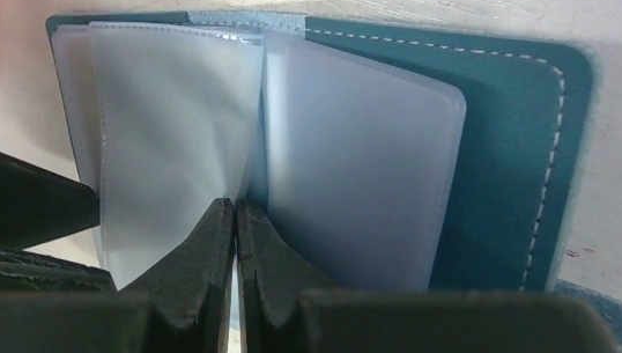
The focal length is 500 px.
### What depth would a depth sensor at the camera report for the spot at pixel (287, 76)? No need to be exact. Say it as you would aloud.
Twelve centimetres

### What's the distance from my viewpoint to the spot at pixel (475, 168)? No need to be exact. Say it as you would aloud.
Eleven centimetres

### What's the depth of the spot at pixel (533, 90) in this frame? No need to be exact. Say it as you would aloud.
Ten centimetres

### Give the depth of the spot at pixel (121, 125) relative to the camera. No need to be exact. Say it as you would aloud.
Fifteen centimetres

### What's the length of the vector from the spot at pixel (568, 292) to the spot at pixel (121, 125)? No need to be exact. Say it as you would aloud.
Twelve centimetres

